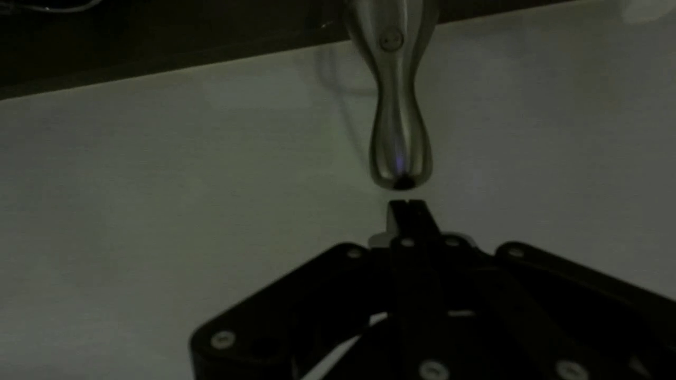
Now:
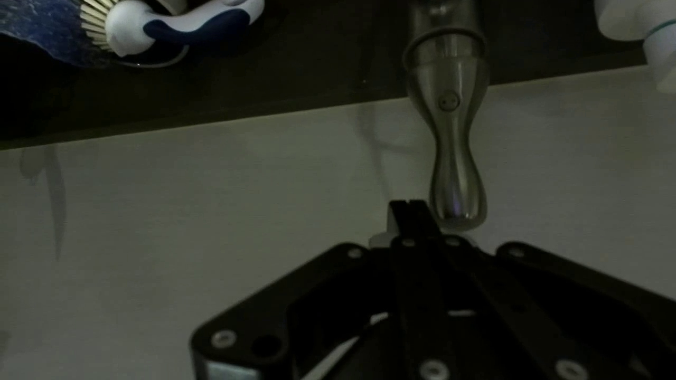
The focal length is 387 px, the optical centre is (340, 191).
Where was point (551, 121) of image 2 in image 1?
[512, 60]
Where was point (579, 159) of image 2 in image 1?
[540, 100]
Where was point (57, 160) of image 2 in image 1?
out of view
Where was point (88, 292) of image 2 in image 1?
[29, 268]
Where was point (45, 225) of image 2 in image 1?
out of view
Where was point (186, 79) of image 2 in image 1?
[110, 25]
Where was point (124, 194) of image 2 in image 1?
[55, 160]
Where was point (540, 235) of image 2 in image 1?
[500, 183]
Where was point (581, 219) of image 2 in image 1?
[542, 165]
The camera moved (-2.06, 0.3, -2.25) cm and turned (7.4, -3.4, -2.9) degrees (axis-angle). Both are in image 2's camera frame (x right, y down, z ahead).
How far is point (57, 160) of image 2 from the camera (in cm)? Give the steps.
In image 1: out of view, so can't triangulate
Depth by eye ≈ 45.4 cm
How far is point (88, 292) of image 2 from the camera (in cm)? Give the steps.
In image 1: (29, 268)
Lens distortion: small
Without the rotation = (29, 268) rotated by (-7.4, 3.4, 2.9) degrees = (52, 302)
Disparity in x = 52 − 88 = -36 px
Pixels from centre = 52 − 340 = -288 px
Depth = (focal length × move right − pixels from centre × move ahead) ÷ disparity = (387 × (-2.06) − (-288) × (-2.25)) ÷ (-36) = (-797.22 − 648) ÷ (-36) = -1445.22 ÷ (-36) = 40.1 cm
